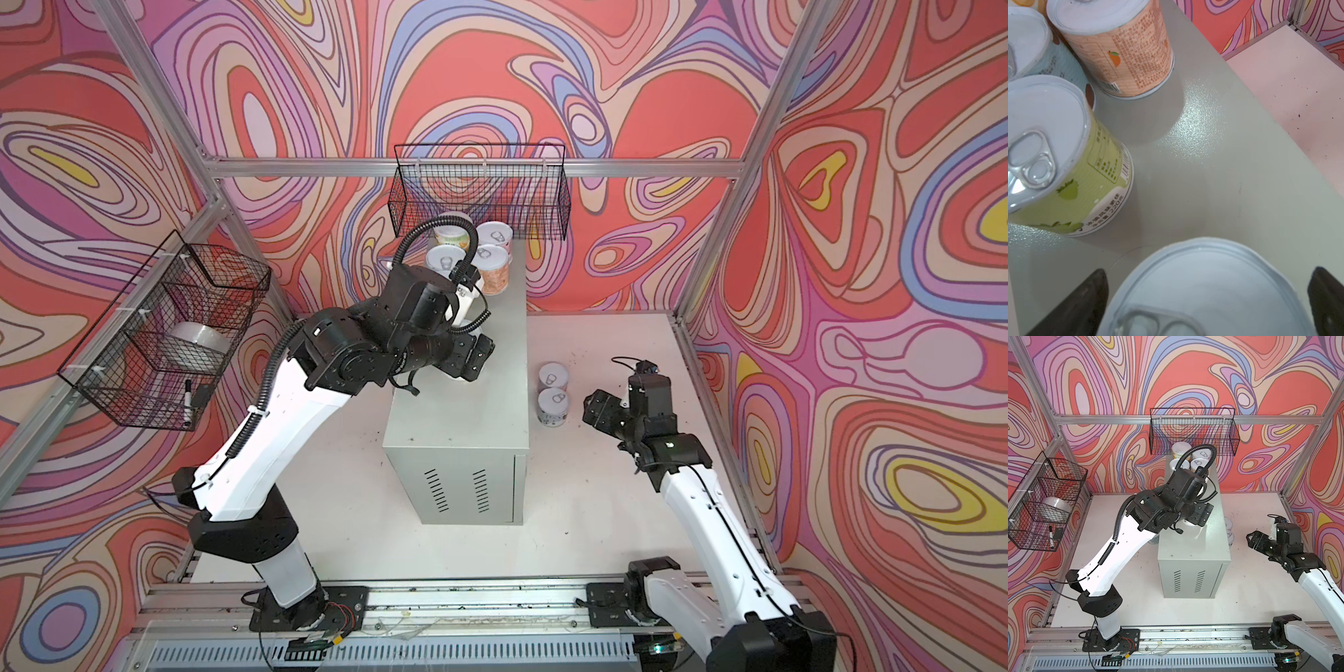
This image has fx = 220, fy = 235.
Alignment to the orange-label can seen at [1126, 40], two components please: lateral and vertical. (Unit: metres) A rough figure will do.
0.05 m left and 0.09 m up, roughly.
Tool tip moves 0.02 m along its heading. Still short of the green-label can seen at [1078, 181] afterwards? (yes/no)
yes
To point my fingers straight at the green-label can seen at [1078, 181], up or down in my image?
Up, in its own frame.
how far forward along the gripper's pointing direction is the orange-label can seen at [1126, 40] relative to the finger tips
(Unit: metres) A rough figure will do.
Close to 0.11 m.
